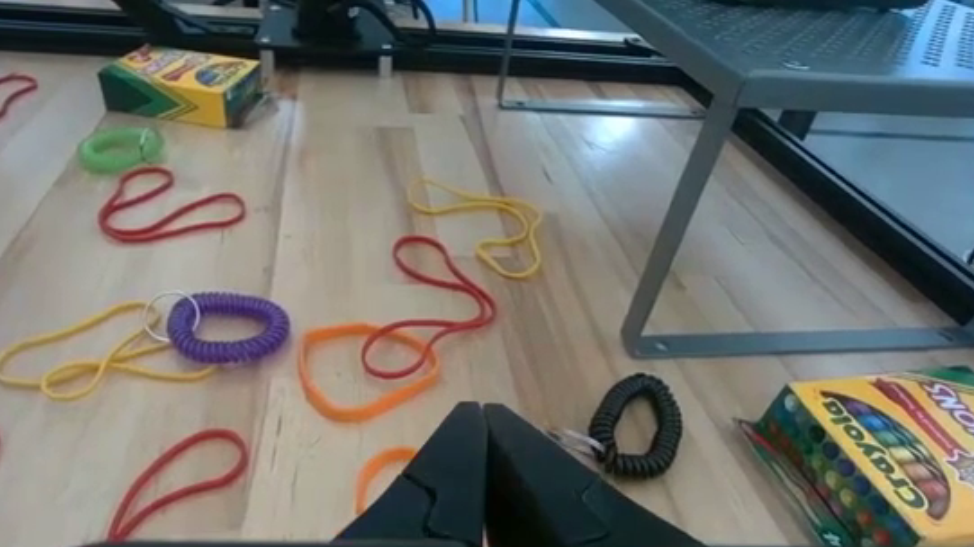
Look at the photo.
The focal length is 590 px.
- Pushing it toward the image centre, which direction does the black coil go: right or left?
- Left.
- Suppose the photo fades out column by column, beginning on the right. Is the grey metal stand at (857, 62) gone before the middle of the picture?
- Yes.
